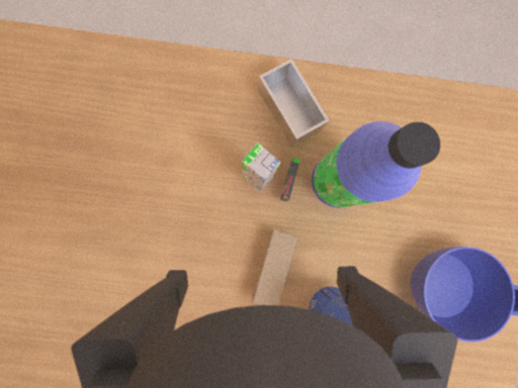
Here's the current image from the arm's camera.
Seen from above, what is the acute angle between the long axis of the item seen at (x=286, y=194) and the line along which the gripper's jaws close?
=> 73 degrees
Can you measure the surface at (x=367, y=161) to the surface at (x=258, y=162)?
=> 9.6 cm
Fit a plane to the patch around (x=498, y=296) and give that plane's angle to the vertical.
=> 9 degrees
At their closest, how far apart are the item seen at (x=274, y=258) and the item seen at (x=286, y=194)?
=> 3.8 cm
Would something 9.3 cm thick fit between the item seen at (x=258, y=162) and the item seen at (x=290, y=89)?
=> No
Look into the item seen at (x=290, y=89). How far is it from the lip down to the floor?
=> 3.6 cm
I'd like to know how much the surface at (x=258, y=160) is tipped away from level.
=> 0 degrees
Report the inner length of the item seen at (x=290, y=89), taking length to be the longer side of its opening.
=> 8.0 cm
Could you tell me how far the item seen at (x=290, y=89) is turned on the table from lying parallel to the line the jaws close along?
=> 61 degrees
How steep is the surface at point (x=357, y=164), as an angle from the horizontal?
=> 59 degrees
